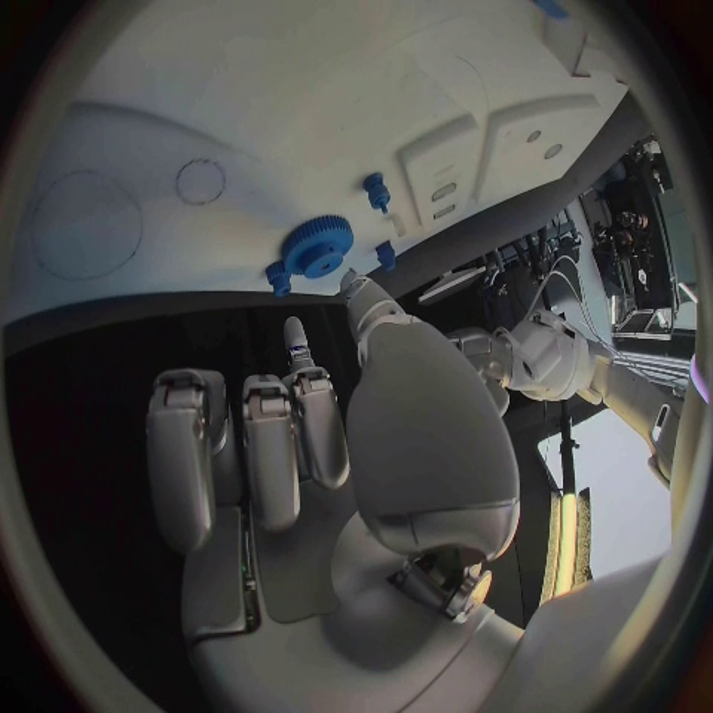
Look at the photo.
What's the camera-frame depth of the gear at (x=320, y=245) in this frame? It's roughly 0.144 m from the lens.
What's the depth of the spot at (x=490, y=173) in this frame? It's roughly 0.120 m from the lens.
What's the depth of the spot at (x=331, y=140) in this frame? It's roughly 0.076 m from the lens.
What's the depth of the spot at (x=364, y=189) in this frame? It's roughly 0.117 m from the lens.
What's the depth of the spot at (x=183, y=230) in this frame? It's roughly 0.079 m from the lens.
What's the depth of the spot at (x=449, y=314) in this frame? It's roughly 2.098 m from the lens.
